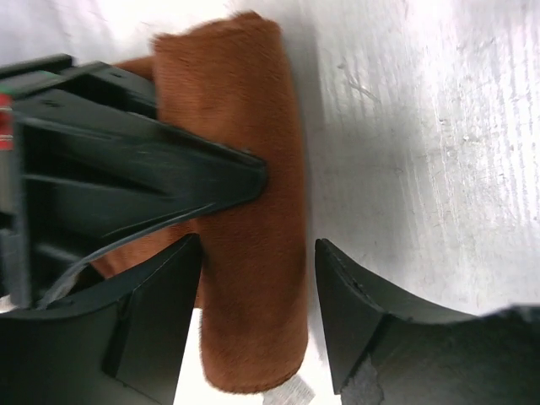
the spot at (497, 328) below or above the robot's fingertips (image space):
below
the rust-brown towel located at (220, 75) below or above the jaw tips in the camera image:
above
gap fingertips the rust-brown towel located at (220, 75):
0.072 m
